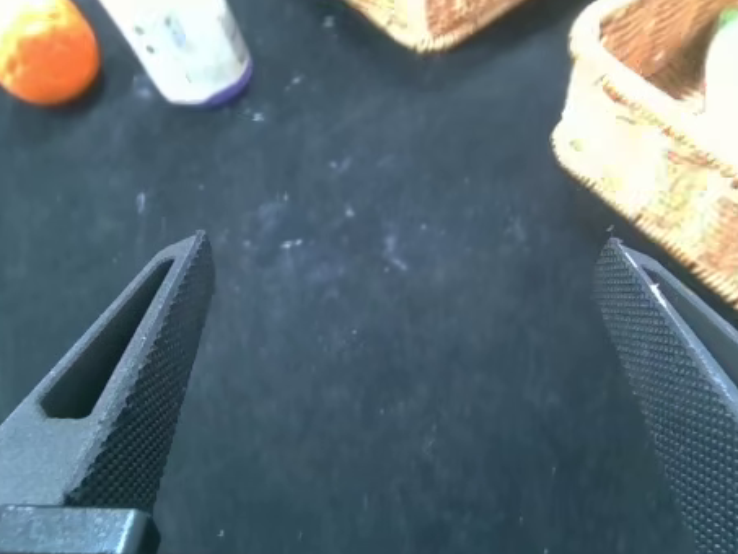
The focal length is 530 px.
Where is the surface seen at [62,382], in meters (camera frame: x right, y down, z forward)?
(-0.050, 0.017, 0.085)

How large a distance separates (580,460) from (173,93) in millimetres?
309

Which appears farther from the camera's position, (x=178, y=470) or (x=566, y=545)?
(x=178, y=470)

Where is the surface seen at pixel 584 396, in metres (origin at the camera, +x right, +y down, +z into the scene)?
(0.089, 0.049, 0.218)

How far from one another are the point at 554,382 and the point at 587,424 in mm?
21

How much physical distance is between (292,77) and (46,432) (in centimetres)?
30.8

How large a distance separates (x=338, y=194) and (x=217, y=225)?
71 millimetres

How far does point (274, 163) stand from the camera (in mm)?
311

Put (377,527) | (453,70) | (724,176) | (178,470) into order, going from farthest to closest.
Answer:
(453,70)
(178,470)
(377,527)
(724,176)

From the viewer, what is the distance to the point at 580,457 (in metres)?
0.21

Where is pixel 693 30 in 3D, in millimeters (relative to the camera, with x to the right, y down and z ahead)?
(169, -129, 275)

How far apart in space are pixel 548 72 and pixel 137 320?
0.927 ft

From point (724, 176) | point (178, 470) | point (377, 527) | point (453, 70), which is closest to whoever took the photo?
point (724, 176)

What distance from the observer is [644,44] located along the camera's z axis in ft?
0.86

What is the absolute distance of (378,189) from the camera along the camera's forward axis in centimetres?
28.8

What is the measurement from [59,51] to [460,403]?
332 millimetres

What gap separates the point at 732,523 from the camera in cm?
7.9

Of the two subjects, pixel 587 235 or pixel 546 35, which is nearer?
pixel 587 235

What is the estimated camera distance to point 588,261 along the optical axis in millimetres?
246

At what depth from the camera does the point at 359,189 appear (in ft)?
0.95

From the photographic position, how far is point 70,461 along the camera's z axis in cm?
7.2

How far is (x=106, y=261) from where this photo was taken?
30.2 cm

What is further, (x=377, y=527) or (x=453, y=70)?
(x=453, y=70)
